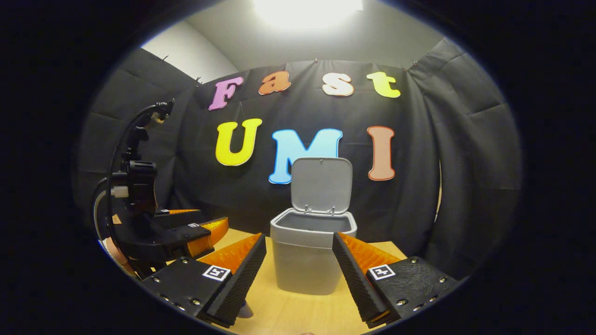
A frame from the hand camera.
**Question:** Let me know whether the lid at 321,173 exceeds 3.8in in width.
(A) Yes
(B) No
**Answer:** A

